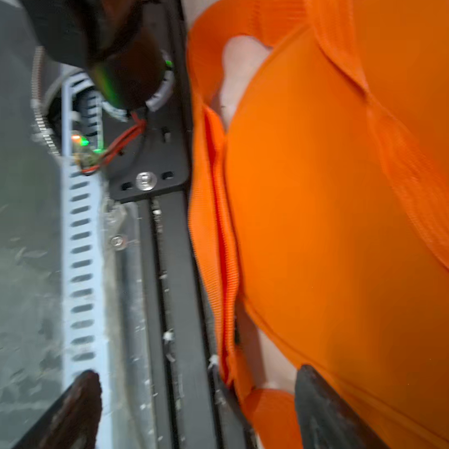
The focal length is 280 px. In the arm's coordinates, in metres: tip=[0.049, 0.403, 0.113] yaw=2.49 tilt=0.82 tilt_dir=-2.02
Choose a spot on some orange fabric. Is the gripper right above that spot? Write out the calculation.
Orange fabric: pixel (368, 202)
Where the gripper would land: (224, 363)
Error right in the image ≈ 0.091 m
Error up in the image ≈ 0.087 m
Image right, in the arm's axes = (cos(yaw), sin(yaw)) = (cos(2.49), sin(2.49)) = (-0.795, 0.606)
Image up, in the arm's axes = (-sin(yaw), cos(yaw)) = (-0.606, -0.795)
Move = error right × image right + error up × image up = 0.091 × (-0.795, 0.606) + 0.087 × (-0.606, -0.795) = (-0.125, -0.014) m
New position = tip + move = (0.049, 0.403) + (-0.125, -0.014) = (-0.076, 0.389) m
Length of the move = √((-0.125)² + (-0.014)²) = 0.126 m
Lined up (within 0.02 m)? 0.126 ≥ 0.02, so no
